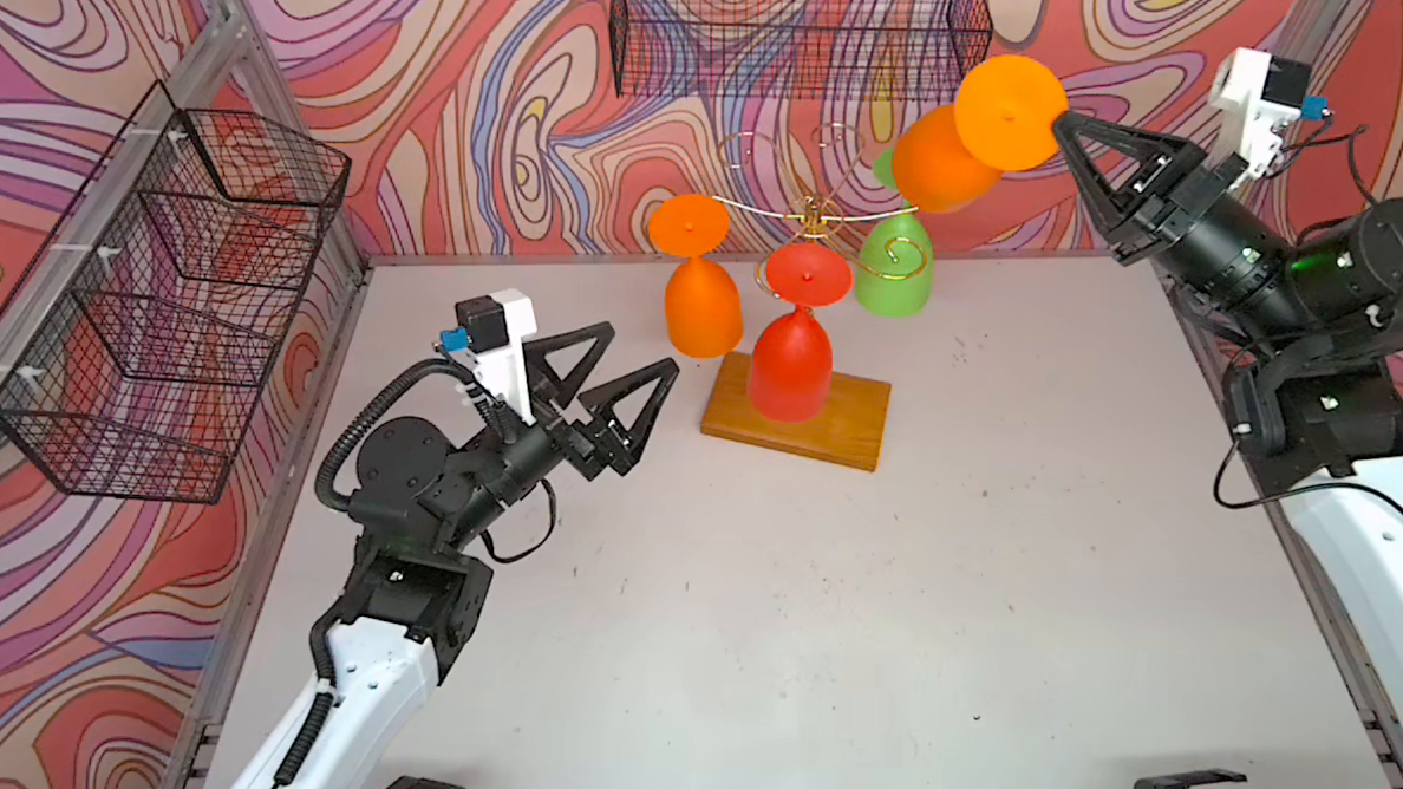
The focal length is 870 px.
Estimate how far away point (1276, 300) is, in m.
0.52
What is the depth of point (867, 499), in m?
0.99
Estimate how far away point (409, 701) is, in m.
0.53
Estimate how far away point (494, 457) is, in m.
0.61
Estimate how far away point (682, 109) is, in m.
1.11
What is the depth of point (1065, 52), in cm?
105.6
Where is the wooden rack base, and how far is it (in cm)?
(852, 426), 104.3 cm
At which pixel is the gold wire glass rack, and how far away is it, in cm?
(836, 149), 116.0 cm
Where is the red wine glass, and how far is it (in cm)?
(790, 353), 79.9 cm
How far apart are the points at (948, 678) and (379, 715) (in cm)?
57.9
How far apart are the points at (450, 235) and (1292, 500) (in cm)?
107.8
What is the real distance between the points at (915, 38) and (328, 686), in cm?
90.8
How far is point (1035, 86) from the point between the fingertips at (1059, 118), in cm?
2.6
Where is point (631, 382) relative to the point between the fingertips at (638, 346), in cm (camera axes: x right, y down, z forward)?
0.2, 2.5, -6.2
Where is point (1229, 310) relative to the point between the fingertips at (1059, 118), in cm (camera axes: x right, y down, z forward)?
9.3, 12.6, -3.1
